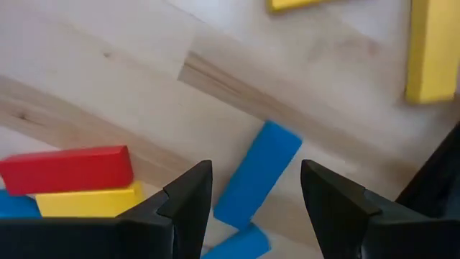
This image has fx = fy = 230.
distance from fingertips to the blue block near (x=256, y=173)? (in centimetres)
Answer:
7.0
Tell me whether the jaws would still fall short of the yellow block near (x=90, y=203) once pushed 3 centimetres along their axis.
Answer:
yes
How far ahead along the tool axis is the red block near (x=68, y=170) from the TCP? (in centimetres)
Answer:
5.1
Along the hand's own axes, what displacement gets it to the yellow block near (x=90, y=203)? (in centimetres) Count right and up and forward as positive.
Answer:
-12.0, -5.8, 5.0
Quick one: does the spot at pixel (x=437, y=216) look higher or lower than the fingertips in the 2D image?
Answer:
lower
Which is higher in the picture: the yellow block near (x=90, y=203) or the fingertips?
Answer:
the fingertips
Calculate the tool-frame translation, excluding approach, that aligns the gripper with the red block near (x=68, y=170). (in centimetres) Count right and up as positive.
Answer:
-13.1, -3.0
